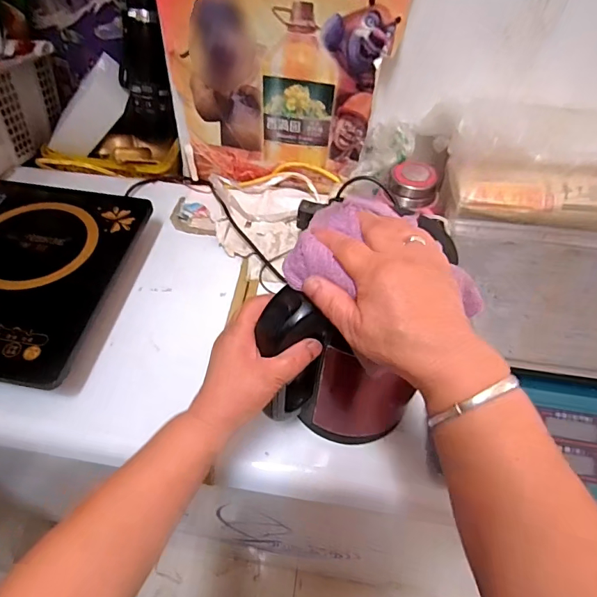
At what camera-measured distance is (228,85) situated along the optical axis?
70.3cm

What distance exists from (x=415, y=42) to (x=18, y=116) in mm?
711

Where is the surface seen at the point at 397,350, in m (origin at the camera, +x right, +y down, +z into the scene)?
(0.063, 0.034, 0.272)

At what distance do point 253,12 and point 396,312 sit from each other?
1.800 feet

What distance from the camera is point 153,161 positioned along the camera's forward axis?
0.843 metres

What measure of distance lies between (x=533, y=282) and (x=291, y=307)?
38.0cm

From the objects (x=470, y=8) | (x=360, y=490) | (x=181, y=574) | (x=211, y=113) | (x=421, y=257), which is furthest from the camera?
(x=181, y=574)

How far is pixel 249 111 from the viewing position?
2.419 feet

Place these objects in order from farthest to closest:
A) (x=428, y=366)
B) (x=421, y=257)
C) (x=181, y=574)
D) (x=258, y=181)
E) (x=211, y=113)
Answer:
1. (x=181, y=574)
2. (x=258, y=181)
3. (x=211, y=113)
4. (x=421, y=257)
5. (x=428, y=366)

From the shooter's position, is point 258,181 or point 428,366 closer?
point 428,366

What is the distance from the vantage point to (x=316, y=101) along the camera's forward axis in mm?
716

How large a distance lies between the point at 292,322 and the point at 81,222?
475 millimetres

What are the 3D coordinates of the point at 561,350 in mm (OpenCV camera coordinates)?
(287, 60, 478)

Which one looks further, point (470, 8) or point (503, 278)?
point (470, 8)

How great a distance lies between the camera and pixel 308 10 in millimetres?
618

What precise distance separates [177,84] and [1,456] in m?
1.236

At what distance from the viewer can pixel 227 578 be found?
1.112 metres

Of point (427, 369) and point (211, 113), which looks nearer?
point (427, 369)

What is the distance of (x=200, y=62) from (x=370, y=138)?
29.8 centimetres

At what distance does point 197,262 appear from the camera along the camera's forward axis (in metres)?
0.685

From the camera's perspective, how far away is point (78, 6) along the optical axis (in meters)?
0.802

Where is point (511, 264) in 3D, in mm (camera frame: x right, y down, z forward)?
(273, -41, 570)

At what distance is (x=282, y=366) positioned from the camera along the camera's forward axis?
32.2 cm
